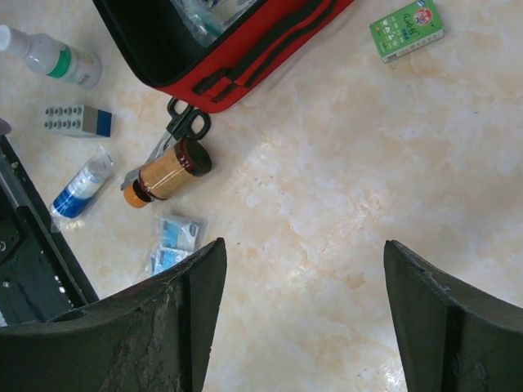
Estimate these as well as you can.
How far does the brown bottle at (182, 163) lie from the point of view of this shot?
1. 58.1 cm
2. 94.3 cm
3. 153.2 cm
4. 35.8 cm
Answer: 4
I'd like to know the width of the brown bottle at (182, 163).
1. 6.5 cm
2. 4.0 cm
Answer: 2
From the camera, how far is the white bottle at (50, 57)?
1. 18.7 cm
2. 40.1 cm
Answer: 2
